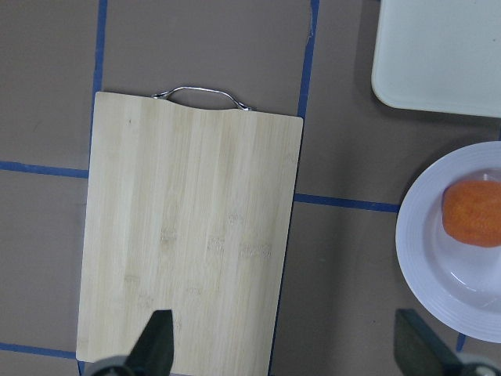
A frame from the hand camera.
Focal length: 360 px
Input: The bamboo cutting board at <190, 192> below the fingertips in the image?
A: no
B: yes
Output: A
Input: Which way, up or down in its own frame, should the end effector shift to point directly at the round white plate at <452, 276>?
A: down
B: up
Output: A
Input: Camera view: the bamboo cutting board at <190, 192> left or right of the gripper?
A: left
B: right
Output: A
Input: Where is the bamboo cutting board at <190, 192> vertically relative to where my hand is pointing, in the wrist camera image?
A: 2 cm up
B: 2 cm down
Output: A
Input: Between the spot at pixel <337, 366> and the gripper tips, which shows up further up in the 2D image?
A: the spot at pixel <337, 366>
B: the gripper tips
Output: B
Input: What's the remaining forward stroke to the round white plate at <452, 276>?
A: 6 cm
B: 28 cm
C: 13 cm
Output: B
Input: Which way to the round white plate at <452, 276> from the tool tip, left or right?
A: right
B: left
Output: A
